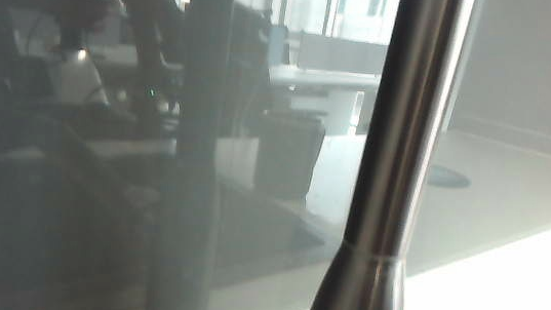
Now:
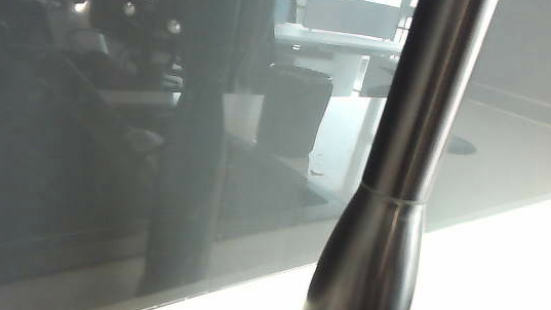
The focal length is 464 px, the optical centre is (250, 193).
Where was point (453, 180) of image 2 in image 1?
[443, 220]
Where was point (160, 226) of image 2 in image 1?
[156, 286]
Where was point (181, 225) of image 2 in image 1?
[176, 284]
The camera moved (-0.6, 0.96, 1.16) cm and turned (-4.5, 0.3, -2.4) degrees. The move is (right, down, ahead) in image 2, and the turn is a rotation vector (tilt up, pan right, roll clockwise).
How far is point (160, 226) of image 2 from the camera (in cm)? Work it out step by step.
Same point in image 1: (156, 286)
Lens distortion: small
Without the rotation = (156, 286) rotated by (4.5, -0.3, 2.4) degrees = (152, 245)
Disparity in y = 245 − 226 = 19 px
Pixels from centre = 245 − 193 = 52 px
Depth = (focal length × move down − pixels from centre × move ahead) / disparity = (464 × 0.96 − 52 × 1.16) / 19 = (445.44 − 60.32) / 19 = 385.12 / 19 = 20.3 cm
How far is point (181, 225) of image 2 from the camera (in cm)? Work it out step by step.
Same point in image 1: (176, 284)
Lens distortion: small
Without the rotation = (176, 284) rotated by (4.5, -0.3, 2.4) degrees = (171, 244)
Disparity in y = 244 − 225 = 19 px
Pixels from centre = 244 − 193 = 51 px
Depth = (focal length × move down − pixels from centre × move ahead) / disparity = (464 × 0.96 − 51 × 1.16) / 19 = (445.44 − 59.16) / 19 = 386.28 / 19 = 20.3 cm
